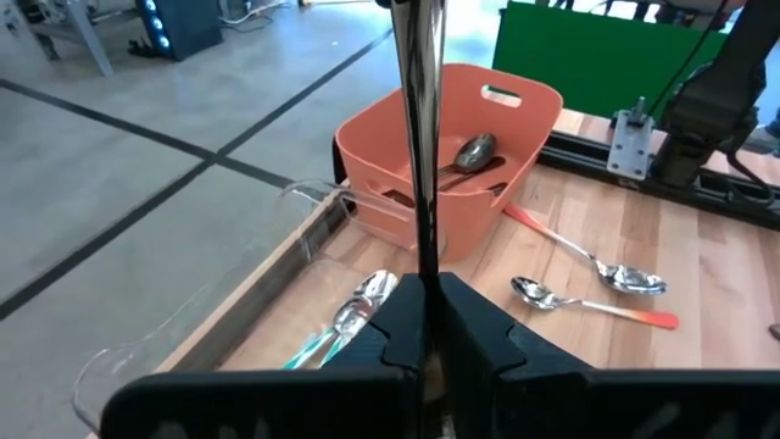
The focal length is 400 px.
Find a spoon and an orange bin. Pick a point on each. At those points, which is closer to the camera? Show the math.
Spoon: at (538, 296), depth ≈ 40.2 cm
Orange bin: at (513, 114), depth ≈ 55.3 cm
Depths: 40.2 < 55.3
Answer: spoon
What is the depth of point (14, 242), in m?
1.582
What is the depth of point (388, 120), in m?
0.511
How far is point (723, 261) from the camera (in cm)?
45.7
